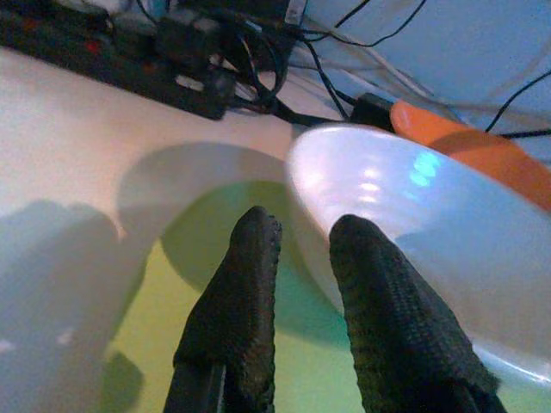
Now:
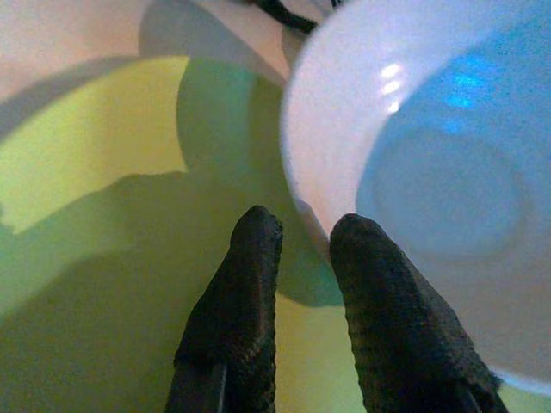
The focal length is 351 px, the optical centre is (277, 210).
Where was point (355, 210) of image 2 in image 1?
hidden
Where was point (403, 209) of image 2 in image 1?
hidden
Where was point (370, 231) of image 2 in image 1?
on the gripper
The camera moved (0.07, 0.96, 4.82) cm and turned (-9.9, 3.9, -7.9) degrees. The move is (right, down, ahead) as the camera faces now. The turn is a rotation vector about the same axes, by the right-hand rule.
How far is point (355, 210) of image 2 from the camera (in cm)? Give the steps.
Match in image 1: hidden, so can't triangulate
Estimated depth ≈ 13.3 cm
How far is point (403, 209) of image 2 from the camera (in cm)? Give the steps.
Match in image 1: hidden, so can't triangulate
Estimated depth ≈ 14.2 cm
